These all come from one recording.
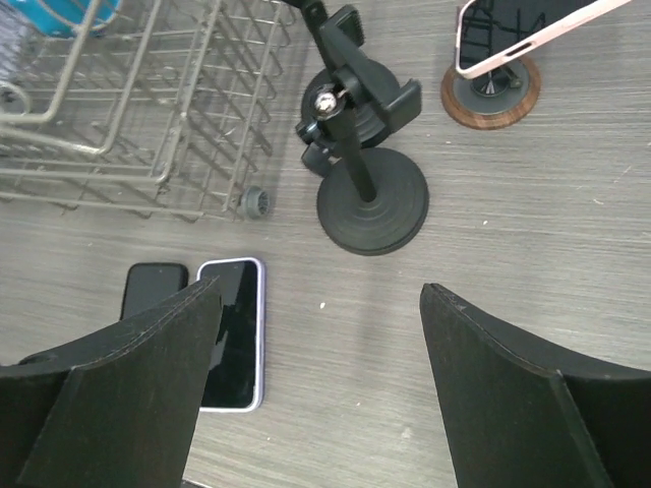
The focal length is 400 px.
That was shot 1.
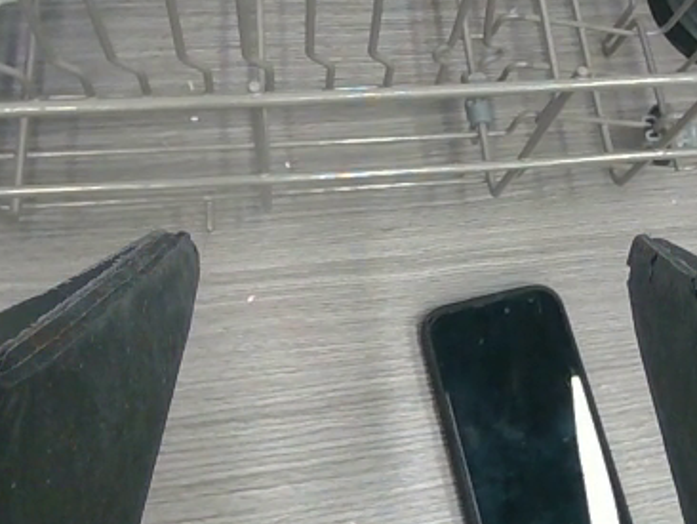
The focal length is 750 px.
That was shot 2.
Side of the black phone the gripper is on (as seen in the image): left
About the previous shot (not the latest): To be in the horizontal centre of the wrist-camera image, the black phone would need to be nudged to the right.
